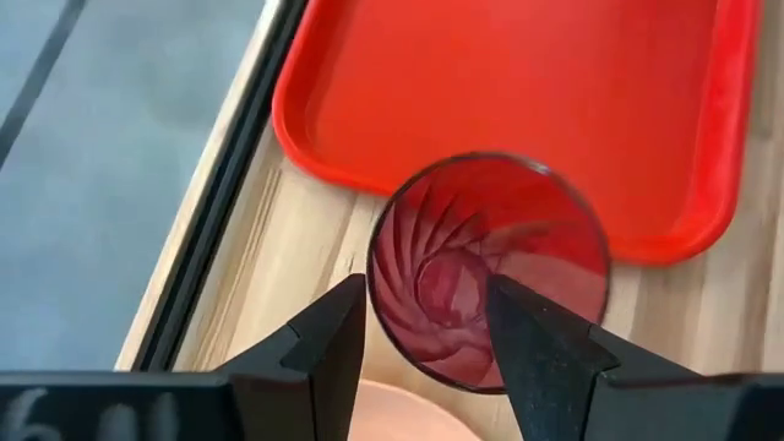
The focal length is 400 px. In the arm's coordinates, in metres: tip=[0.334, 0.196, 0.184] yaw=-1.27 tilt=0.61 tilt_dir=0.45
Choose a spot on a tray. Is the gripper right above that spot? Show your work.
Tray: at (597, 86)
Spot straight below the gripper: (437, 315)
Offset right in the picture ~ 0.138 m
Offset up in the picture ~ 0.183 m
Picture right, in the arm's axes = (cos(yaw), sin(yaw)) = (cos(-1.27), sin(-1.27)) = (0.296, -0.955)
Picture up, in the arm's axes = (-sin(yaw), cos(yaw)) = (0.955, 0.296)
Move = offset right * picture right + offset up * picture up = 0.138 * (0.296, -0.955) + 0.183 * (0.955, 0.296) = (0.216, -0.078) m
Goal = tip + move = (0.334, 0.196) + (0.216, -0.078) = (0.550, 0.118) m
Distance to move = sqrt(0.216**2 + (-0.078)**2) = 0.230 m
Lined up (within 0.02 m)? 0.230 >= 0.02, so no
